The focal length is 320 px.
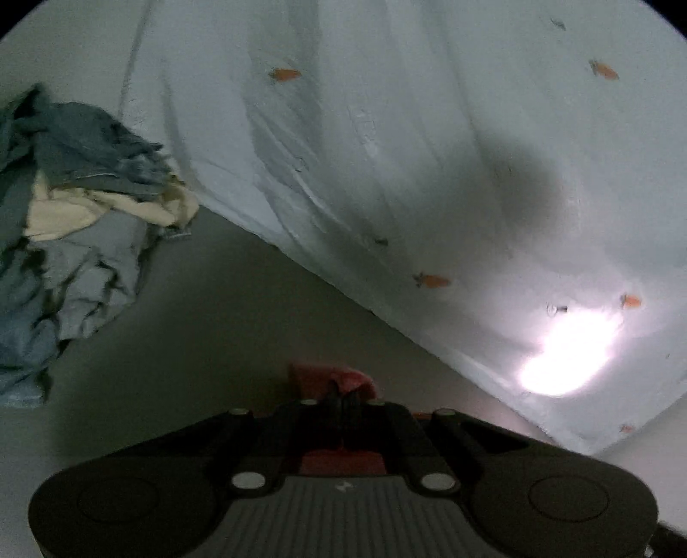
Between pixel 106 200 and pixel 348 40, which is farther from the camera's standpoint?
pixel 348 40

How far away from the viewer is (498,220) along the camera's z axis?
0.515m

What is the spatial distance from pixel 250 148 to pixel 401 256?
370mm

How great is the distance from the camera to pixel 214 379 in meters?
0.381

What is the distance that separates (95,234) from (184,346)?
19.0 cm

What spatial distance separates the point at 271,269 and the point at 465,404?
47.4 centimetres

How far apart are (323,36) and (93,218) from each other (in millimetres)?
472

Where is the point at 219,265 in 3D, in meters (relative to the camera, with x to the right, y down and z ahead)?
(-0.212, -0.074, 0.517)

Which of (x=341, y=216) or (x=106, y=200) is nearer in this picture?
(x=106, y=200)

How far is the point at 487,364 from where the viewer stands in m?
0.687

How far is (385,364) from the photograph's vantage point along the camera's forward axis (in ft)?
1.866

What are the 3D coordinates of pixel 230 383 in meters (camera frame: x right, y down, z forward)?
(-0.146, 0.096, 0.389)

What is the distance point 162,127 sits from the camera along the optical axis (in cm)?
52.0

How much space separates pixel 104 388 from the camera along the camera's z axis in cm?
28.5

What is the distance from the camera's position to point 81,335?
293 mm

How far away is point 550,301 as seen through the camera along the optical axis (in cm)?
56.0

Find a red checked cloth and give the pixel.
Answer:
(352,379)

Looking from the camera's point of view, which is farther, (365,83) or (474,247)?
(474,247)
